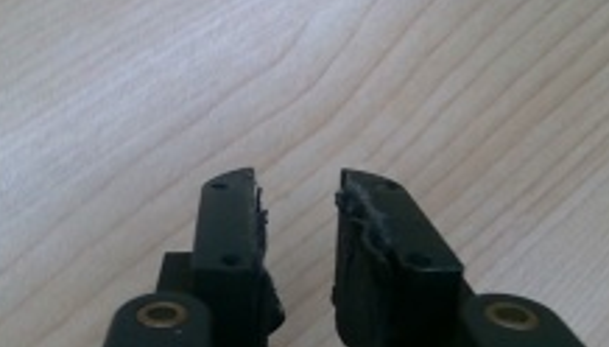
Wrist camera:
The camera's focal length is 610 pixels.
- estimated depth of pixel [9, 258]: 12.4 centimetres
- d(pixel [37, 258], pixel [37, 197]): 1.4 centimetres
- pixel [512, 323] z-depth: 7.4 centimetres
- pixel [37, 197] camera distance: 12.8 centimetres
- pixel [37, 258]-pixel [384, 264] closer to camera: Pixel [384, 264]
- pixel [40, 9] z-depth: 13.4 centimetres
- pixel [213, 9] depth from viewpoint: 14.5 centimetres
